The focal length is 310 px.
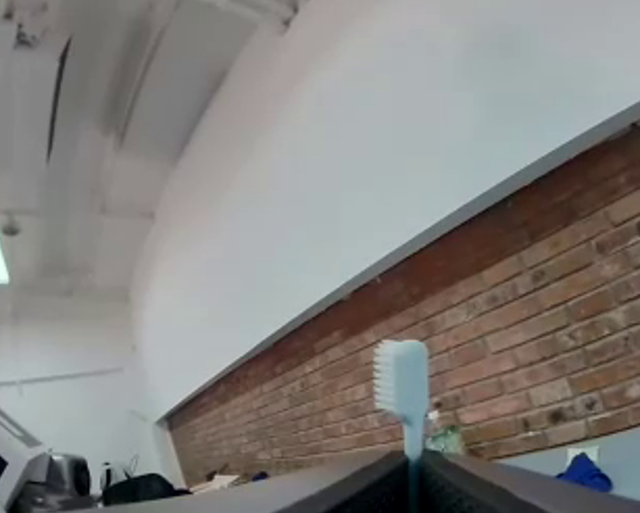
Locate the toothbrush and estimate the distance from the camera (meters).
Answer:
(407,378), 0.097 meters

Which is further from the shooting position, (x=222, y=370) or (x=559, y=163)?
(x=222, y=370)

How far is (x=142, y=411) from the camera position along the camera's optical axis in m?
3.377

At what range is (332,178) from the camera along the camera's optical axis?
1.089m

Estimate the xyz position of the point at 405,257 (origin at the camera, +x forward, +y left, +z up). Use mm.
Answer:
(935, -256, 0)

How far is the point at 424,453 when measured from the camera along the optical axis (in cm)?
9.1

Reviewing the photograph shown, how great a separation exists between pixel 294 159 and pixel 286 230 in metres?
0.281

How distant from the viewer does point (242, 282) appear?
152.8 cm

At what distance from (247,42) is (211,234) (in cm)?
117.1

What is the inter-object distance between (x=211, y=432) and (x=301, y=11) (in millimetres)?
2739

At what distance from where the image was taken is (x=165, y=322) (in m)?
2.601

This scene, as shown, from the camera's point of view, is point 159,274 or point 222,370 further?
point 159,274

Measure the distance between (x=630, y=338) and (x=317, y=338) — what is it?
1.107m

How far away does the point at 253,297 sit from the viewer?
4.761 feet

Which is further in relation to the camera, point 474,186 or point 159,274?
point 159,274

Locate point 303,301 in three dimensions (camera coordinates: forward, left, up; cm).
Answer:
(117.1, 6.3, -16.2)

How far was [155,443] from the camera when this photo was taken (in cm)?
322.8

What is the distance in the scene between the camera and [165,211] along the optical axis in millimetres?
2689
